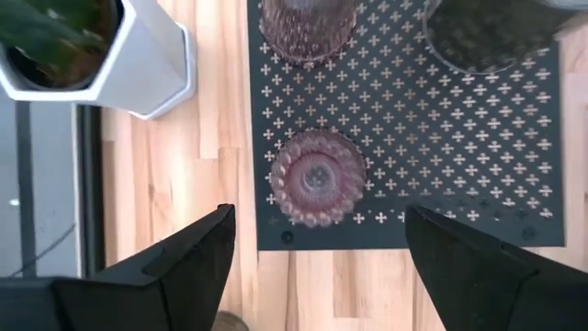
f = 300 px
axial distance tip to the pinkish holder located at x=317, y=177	3cm.
